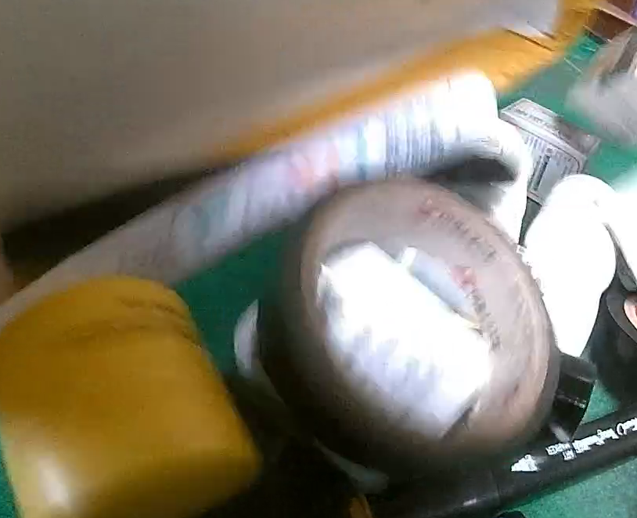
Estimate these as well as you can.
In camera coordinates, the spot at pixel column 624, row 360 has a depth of 13.6 centimeters.
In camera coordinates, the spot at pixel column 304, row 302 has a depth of 7.1 centimeters.
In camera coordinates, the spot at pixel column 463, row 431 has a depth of 6.9 centimeters.
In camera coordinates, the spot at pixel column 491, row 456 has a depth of 7.1 centimeters.
